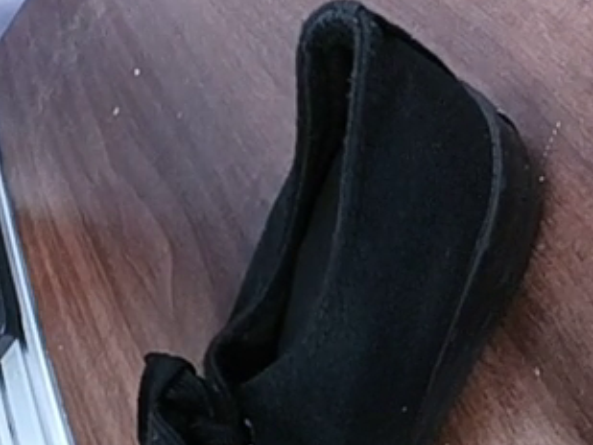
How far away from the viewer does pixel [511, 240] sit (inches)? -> Approx. 6.1 in
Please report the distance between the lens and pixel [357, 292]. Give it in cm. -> Approx. 13.4 cm
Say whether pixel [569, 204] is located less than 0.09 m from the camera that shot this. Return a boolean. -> False
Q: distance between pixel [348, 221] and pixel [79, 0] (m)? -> Approx. 0.320 m
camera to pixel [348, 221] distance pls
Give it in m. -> Approx. 0.134 m
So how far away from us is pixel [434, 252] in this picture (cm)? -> Approx. 14.1 cm
